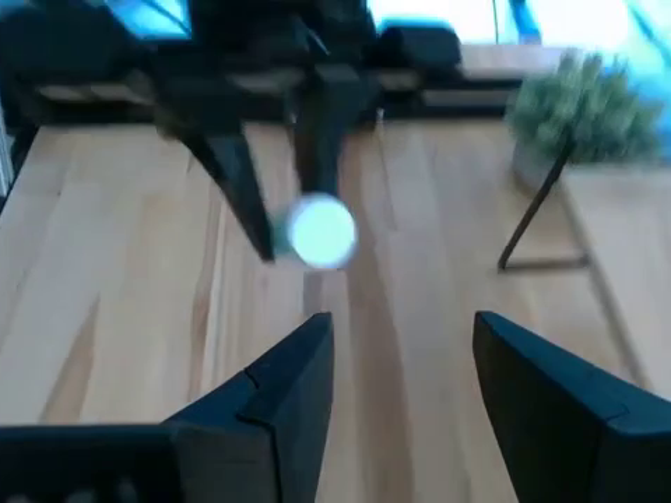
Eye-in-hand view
Okay, the spot at pixel (434, 165) versus the spot at pixel (195, 386): which one's closer to the camera?
Answer:
the spot at pixel (195, 386)
Estimate the distance from the camera to the spot at pixel (389, 436).
Answer:
approximately 37.2 centimeters
Estimate the real-world distance between the spot at pixel (434, 165) and the spot at pixel (389, 436).
Answer:
approximately 31.6 centimeters
From the camera's point of view, which is nearer: the spot at pixel (231, 369) or the spot at pixel (225, 229)?
Answer:
the spot at pixel (231, 369)
Is the camera more than 27 centimeters away from the spot at pixel (249, 292)?
Answer:
yes
At what distance from the camera does the spot at pixel (17, 322) appear?
Answer:
approximately 42.7 centimeters
